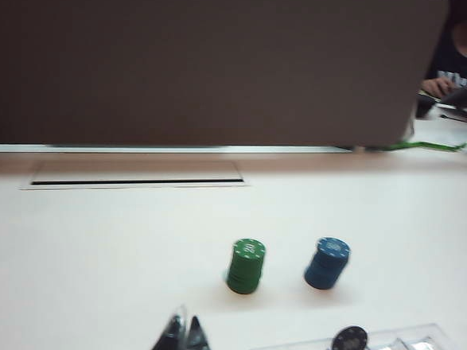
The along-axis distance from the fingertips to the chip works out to 16.7 centimetres.
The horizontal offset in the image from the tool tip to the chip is 13.2 centimetres to the right.
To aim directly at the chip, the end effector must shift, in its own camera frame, down.
